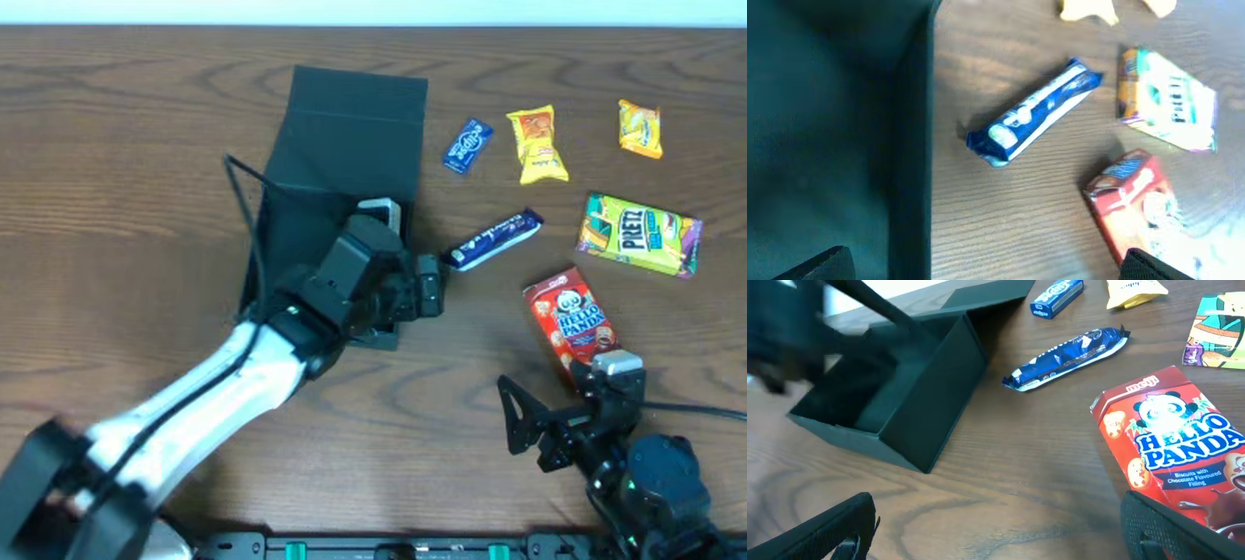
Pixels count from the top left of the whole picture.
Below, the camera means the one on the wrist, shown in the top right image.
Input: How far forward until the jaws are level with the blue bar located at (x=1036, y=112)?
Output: ~14.0 centimeters
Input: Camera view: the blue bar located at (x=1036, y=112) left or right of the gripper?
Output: Right
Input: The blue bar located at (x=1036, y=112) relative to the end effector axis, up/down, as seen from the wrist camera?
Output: Up by 0.9 centimeters
